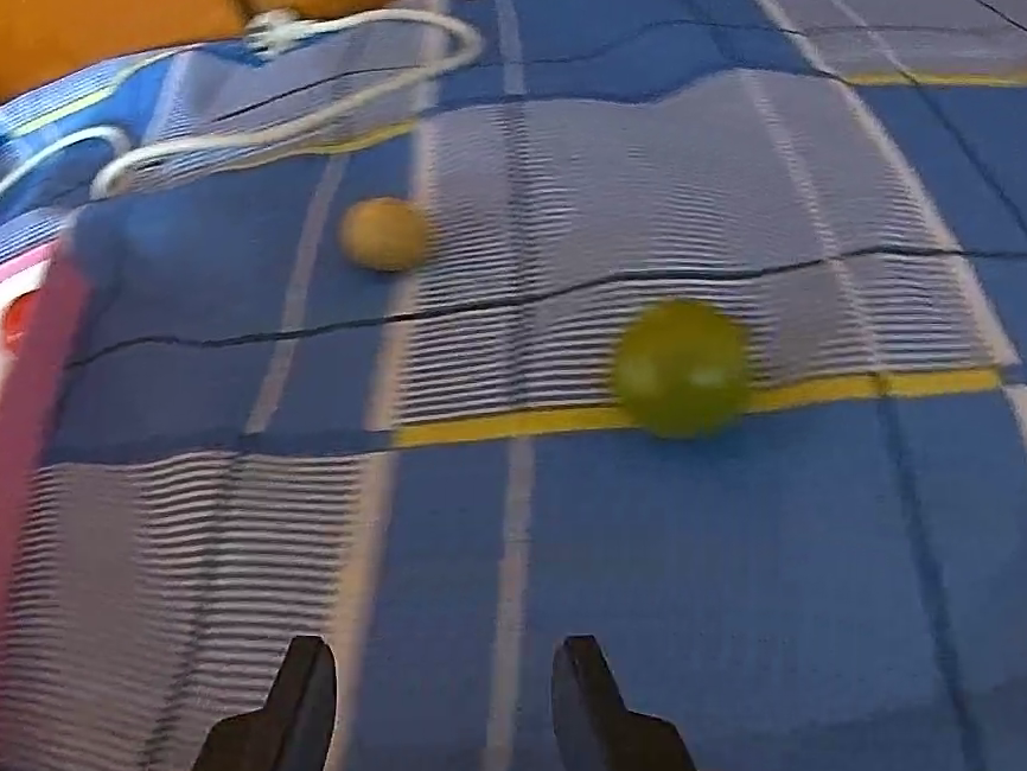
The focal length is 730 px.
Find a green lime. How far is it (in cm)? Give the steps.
Pixel: (678, 374)
Edge pixels: (680, 299), (680, 437)
Span in pixels = 437 - 299 = 138 px
Physical span ~ 3.1 cm
Depth = focal length * physical span / span in pixels = 730 * 3.1 / 138 = 16.4 cm
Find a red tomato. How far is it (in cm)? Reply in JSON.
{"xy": [13, 320], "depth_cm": 25.0}
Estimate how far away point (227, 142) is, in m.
0.28
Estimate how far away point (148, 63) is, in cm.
38.8
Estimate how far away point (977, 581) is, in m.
0.12
